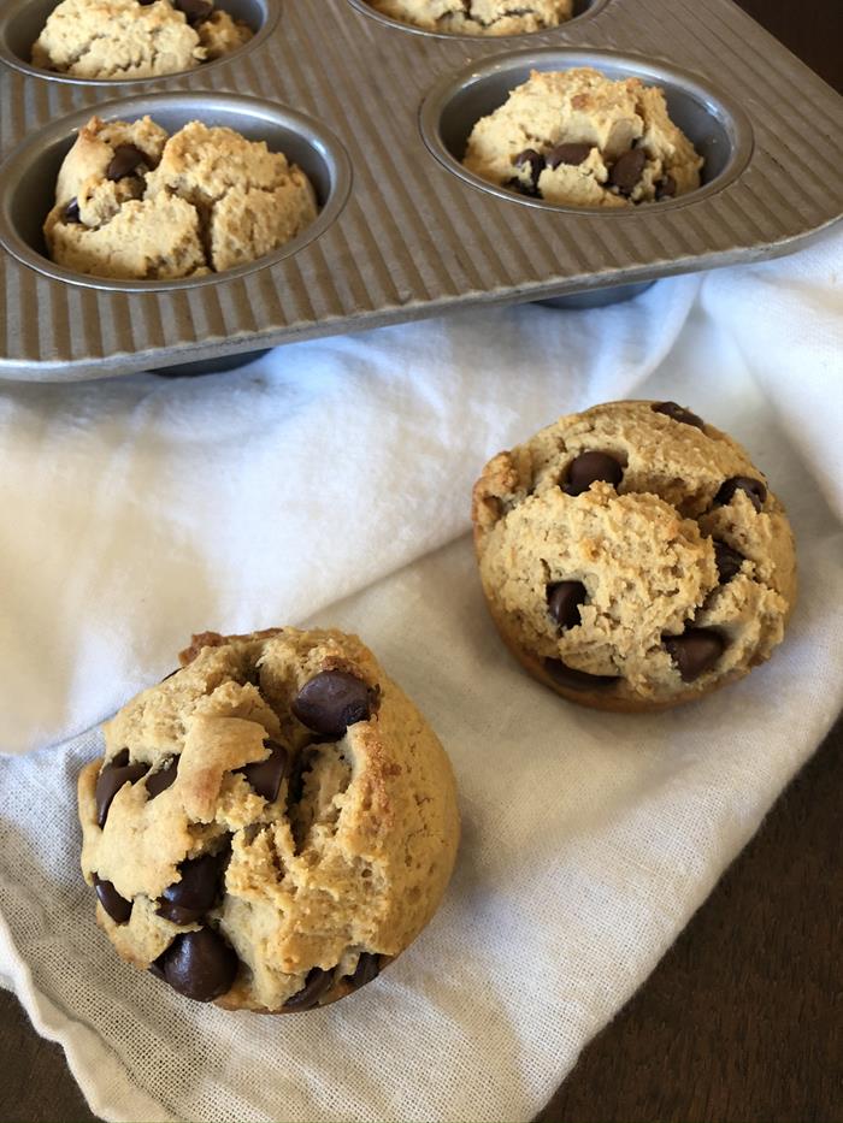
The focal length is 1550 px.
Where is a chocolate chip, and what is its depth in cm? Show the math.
Location: (332, 702)
Edges: (293, 711), (367, 693)
Span in the image = sqrt((367 - 293)^2 + (711 - 693)^2) = 76 px
Actual span ≈ 1.3 cm
Distance from the camera = focal length * actual span / span in the image = 1550 * 1.3 / 76 = 26.5 cm
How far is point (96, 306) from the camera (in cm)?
31.5
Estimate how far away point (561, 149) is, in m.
0.346
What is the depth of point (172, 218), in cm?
33.0
